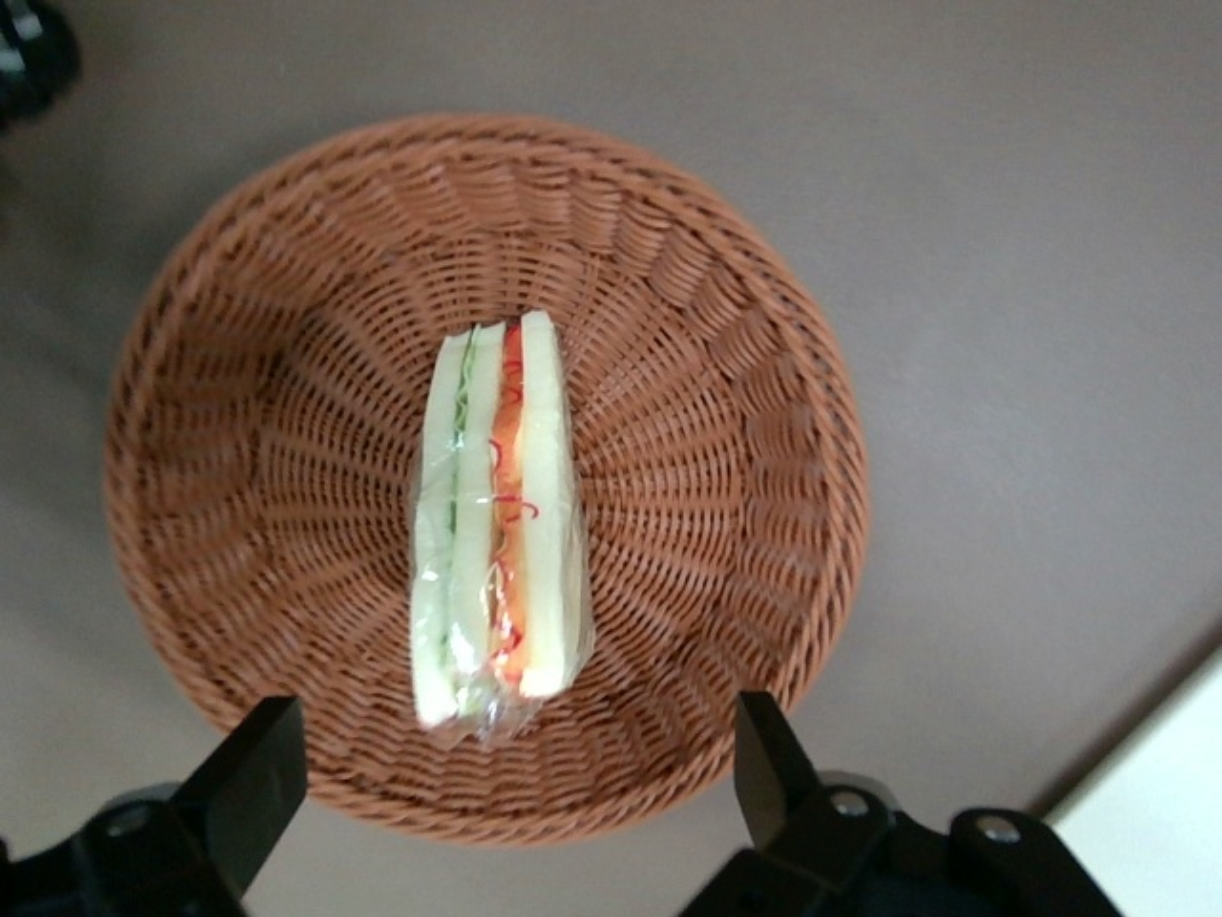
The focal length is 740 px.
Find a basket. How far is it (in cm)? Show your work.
Pixel: (726, 344)
Edges: (105, 480), (867, 480)
Size in the image = 867 − 105 = 762 px
Real size ≈ 29.3 cm
Depth = focal length × real size / size in the image = 740 × 29.3 / 762 = 28.5 cm
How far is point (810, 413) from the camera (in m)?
0.279
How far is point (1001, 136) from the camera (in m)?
0.306
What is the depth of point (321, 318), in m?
0.309
